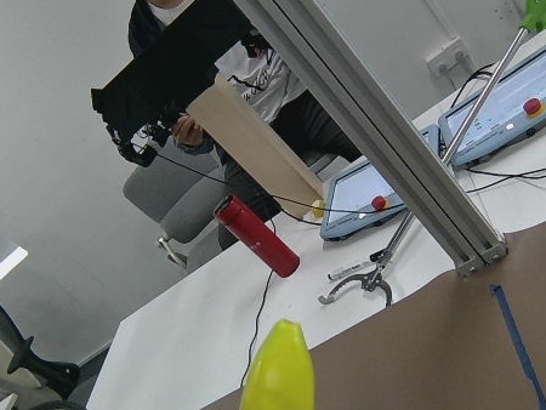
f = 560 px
How do the point at (x=34, y=135) and the point at (x=263, y=174) compare, which is closer to the camera?
point at (x=263, y=174)
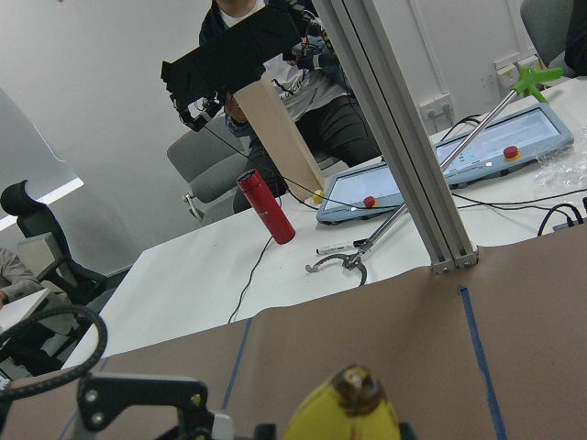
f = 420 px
How do the point at (x=521, y=383) and the point at (x=111, y=153) compare, which is closer to the camera?
point at (x=521, y=383)
